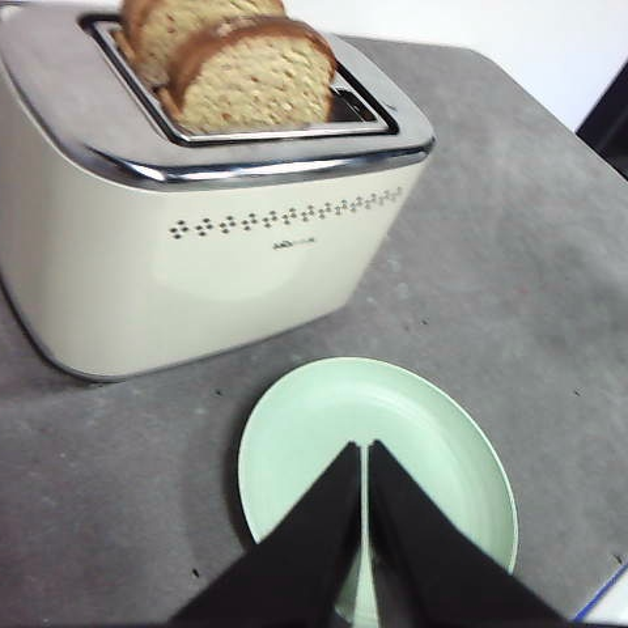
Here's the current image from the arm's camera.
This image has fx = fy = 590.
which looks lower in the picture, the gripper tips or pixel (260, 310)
The gripper tips
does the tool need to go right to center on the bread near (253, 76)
No
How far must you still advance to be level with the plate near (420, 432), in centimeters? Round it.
Approx. 29 cm
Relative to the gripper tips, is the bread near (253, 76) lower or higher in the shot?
Higher
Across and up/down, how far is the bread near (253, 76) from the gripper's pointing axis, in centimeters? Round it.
Left by 6 cm; up by 8 cm
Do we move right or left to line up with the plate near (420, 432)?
Right
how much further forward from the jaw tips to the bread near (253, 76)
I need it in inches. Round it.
Approx. 9 in
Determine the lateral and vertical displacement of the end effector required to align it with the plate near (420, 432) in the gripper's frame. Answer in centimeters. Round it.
Right by 4 cm; down by 18 cm
